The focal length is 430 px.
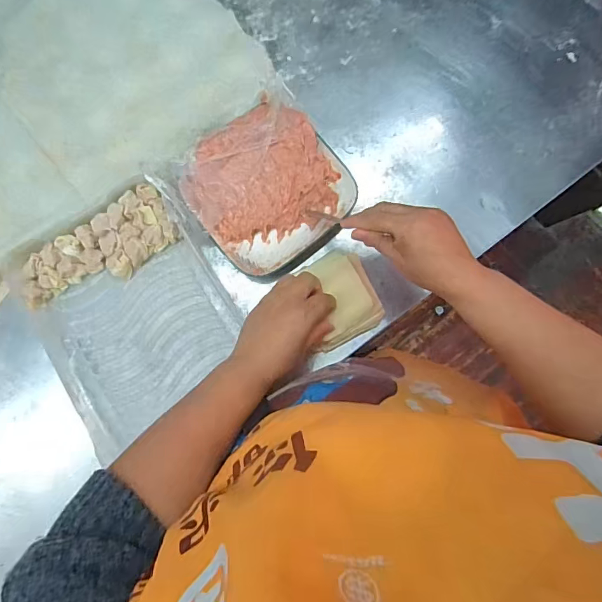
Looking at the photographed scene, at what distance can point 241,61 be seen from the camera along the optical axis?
52.6 centimetres

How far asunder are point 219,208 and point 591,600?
44.3cm

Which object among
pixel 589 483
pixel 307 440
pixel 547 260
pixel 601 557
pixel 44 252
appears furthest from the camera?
pixel 547 260

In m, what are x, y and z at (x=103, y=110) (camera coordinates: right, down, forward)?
(-0.253, -0.245, 0.510)

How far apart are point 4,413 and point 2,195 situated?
27.0 centimetres

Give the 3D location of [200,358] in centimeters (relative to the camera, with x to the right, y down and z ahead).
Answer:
(-12.4, 6.8, 52.2)

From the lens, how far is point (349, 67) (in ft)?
1.80

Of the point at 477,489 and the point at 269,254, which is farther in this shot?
the point at 269,254

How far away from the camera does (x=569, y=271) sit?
51.47 inches

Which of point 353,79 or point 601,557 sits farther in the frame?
point 353,79

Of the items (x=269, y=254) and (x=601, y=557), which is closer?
(x=601, y=557)

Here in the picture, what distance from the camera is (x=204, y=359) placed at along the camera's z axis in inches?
20.53

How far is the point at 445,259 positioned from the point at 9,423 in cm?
53.6

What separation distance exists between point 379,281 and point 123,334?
1.072 feet

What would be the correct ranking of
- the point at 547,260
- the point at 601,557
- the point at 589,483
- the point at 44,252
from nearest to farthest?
the point at 601,557
the point at 589,483
the point at 44,252
the point at 547,260

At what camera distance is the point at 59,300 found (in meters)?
0.52

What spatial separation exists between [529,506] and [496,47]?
1.852 ft

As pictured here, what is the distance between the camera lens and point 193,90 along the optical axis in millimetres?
523

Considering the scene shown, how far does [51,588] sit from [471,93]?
2.104 ft

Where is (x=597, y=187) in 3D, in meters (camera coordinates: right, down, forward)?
(0.767, -0.302, 1.146)

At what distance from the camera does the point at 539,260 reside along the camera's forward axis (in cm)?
125.6

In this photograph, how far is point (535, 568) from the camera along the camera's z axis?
192 mm

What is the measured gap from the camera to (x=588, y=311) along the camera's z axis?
1.33 m
